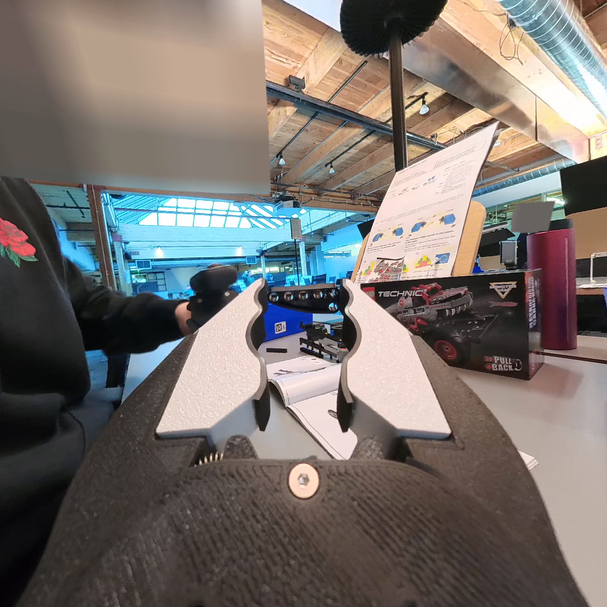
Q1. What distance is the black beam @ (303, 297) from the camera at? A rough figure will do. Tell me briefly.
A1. Looks like 14 centimetres.

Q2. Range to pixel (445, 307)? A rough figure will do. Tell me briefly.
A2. About 39 centimetres.

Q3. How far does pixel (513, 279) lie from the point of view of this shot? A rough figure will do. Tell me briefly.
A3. 33 centimetres.

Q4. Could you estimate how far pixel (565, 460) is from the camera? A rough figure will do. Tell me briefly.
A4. Depth: 19 centimetres.

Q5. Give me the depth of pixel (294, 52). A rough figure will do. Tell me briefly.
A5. Maybe 285 centimetres.

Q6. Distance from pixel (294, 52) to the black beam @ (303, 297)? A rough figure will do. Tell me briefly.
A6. ~390 centimetres

